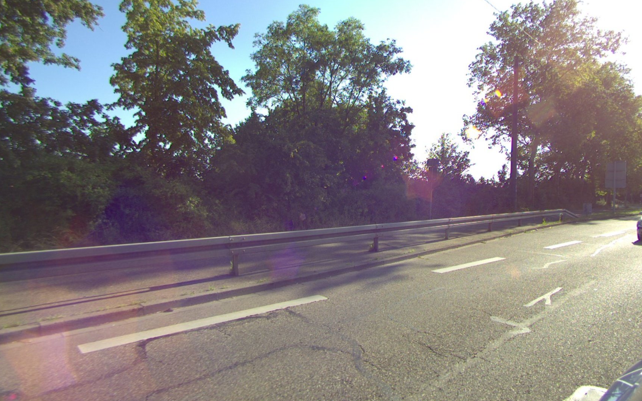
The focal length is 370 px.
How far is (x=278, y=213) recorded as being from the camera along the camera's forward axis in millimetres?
12419

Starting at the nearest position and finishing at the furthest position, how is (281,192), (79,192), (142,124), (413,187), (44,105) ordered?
1. (79,192)
2. (44,105)
3. (281,192)
4. (142,124)
5. (413,187)

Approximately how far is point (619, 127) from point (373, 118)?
3304 centimetres

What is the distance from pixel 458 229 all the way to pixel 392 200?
2.98m

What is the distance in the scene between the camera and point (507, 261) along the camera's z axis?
8321mm

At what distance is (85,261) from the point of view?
4752 mm

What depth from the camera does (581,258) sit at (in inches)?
349

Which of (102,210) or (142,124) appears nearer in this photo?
(102,210)

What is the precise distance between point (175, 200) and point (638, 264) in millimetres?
10763

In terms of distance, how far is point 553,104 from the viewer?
1110 inches

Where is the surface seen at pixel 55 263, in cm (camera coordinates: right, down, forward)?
(-317, 73, 455)

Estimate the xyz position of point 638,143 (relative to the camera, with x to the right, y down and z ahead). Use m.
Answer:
(36.54, -6.28, 42.18)

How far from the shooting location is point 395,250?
9.22 metres

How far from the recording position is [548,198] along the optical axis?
3275cm

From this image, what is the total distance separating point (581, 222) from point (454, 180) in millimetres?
8102

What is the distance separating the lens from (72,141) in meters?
10.8

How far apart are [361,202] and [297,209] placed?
11.2 feet

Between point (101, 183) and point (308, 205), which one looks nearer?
point (101, 183)

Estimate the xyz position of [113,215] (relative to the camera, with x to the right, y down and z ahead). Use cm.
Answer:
(-471, 32, 860)

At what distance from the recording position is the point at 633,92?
4165 cm

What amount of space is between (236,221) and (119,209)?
9.77ft

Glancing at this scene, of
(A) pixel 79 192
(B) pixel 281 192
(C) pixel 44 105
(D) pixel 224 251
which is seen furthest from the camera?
(B) pixel 281 192

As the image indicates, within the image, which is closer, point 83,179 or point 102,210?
point 83,179
